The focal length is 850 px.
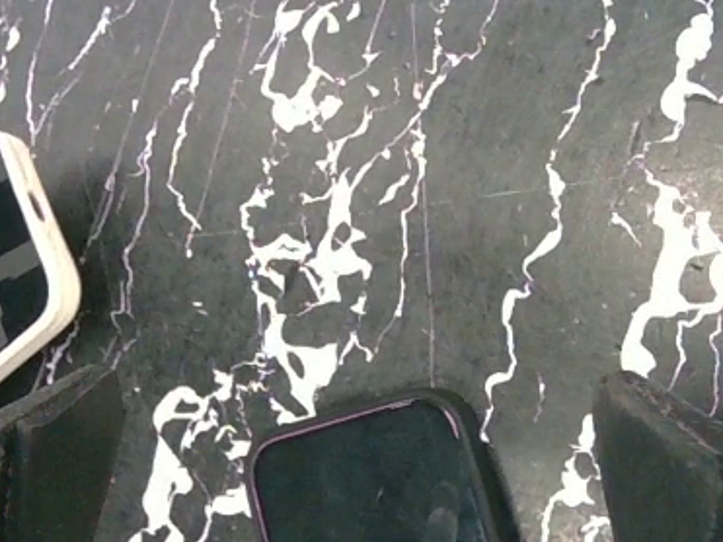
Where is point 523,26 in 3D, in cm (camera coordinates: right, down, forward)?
(4.7, -7.0, 24.2)

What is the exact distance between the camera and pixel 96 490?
14.0cm

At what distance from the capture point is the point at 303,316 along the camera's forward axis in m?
0.27

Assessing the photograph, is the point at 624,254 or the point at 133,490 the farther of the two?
the point at 133,490

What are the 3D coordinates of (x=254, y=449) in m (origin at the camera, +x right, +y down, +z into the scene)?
(-0.033, 0.055, 0.260)

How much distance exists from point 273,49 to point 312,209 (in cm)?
5.6

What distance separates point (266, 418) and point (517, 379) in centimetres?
8.4

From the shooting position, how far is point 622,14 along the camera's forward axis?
0.754 feet

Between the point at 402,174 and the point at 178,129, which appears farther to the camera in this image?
the point at 178,129

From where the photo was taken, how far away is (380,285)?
25.7cm

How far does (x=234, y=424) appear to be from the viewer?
277 millimetres

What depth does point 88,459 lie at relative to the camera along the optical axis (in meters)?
0.14

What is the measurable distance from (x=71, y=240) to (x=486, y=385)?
165mm

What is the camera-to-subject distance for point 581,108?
0.23 meters

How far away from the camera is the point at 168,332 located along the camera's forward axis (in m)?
0.29

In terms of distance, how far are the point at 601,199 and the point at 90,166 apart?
0.604ft

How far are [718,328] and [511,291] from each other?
56mm

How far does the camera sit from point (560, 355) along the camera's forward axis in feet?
0.76

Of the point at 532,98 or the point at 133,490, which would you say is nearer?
the point at 532,98

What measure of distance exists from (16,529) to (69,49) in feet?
0.82

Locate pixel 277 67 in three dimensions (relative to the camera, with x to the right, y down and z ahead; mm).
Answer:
(-27, -66, 278)

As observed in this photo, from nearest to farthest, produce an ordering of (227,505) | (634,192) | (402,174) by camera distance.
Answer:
(634,192), (402,174), (227,505)

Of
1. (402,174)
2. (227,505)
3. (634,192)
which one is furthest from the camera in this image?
(227,505)
